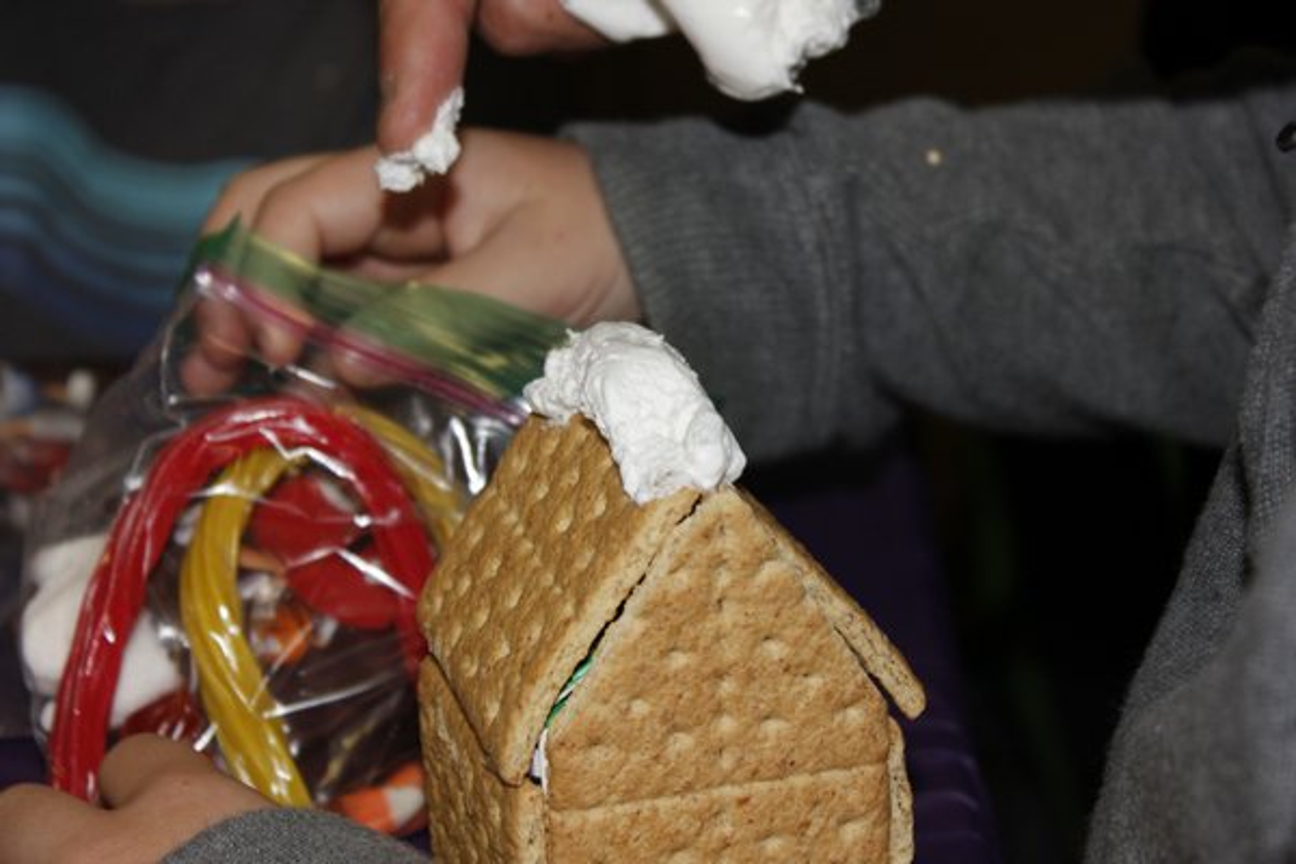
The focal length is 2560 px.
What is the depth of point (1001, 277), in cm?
70.3
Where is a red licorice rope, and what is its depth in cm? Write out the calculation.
Position in the image: (158, 528)
Edges: (50, 735), (366, 433)
Size in the image = sqrt((366 - 50)**2 + (735 - 433)**2) = 437 px
Physical size ~ 10.1 cm
Depth = focal length * physical size / size in the image = 2560 * 10.1 / 437 = 59.2 cm
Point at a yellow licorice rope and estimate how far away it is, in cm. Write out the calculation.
Position in the image: (223, 601)
Edges: (223, 752), (357, 407)
Size in the image = sqrt((357 - 223)**2 + (752 - 407)**2) = 370 px
Physical size ~ 8.4 cm
Depth = focal length * physical size / size in the image = 2560 * 8.4 / 370 = 58.1 cm
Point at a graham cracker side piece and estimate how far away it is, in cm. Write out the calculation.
Position in the image: (536, 582)
Edges: (484, 750), (597, 430)
Size in the image = sqrt((597 - 484)**2 + (750 - 430)**2) = 339 px
Physical size ~ 6.5 cm
Depth = focal length * physical size / size in the image = 2560 * 6.5 / 339 = 49.1 cm
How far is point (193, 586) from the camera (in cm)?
57.8
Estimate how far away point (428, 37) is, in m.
0.588
